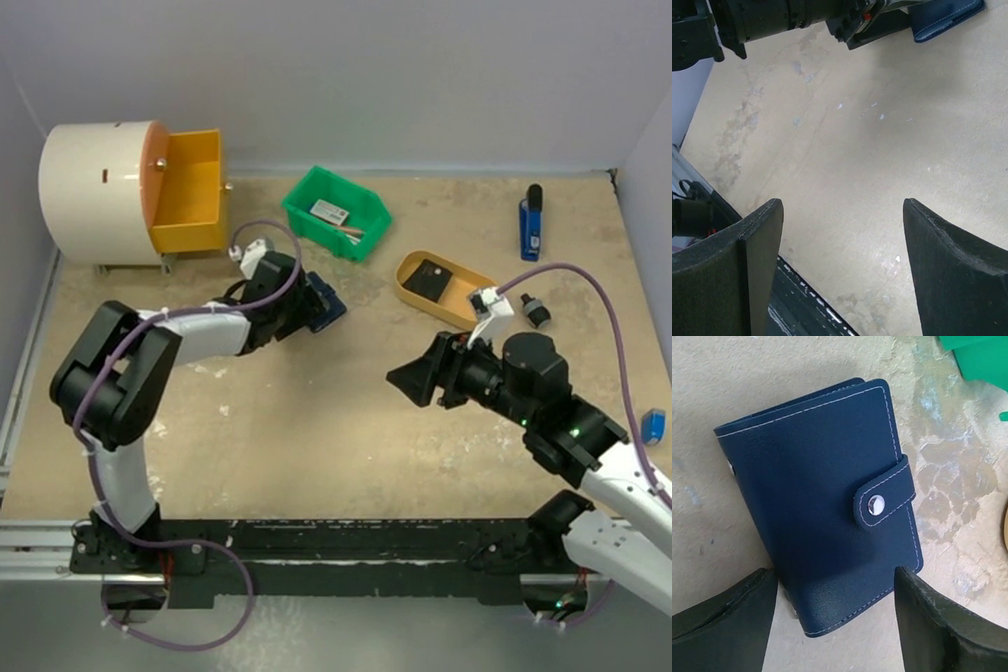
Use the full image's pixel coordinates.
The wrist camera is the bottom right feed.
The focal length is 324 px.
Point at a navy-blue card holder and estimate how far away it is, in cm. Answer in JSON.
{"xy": [820, 500], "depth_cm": 13.5}
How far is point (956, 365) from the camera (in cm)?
19.3
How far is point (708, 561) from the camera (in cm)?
13.6
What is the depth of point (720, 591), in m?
0.142
